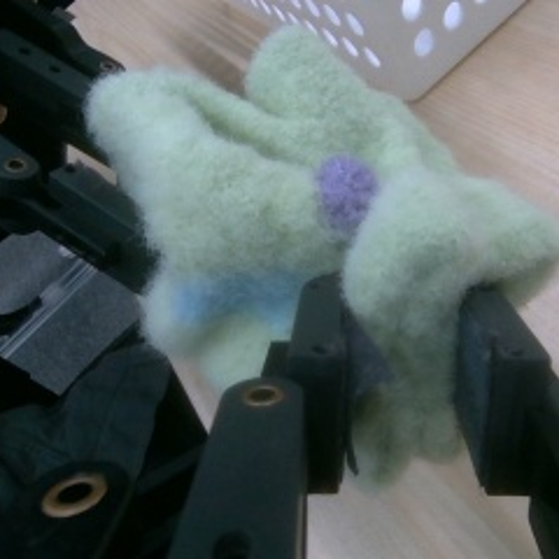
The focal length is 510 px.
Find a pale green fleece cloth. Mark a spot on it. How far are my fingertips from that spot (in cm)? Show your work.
Where the fingertips would meet: pixel (388, 309), depth ≈ 11.2 cm
Pale green fleece cloth: pixel (217, 154), depth ≈ 8.9 cm
Forward = object depth - fingertip depth = 8.9 - 11.2 = -2.3 cm
Right of the fingertips ≈ -3.2 cm
Down from the fingertips ≈ -2.8 cm
Distance = √(forward² + right² + down²) = √((-2.3)² + (-3.2)² + (-2.8)²) = 4.8 cm
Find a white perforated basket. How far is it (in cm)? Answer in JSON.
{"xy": [401, 40], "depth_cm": 17.8}
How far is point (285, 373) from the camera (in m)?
0.07
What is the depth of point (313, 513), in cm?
14.1
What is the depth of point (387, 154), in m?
0.10
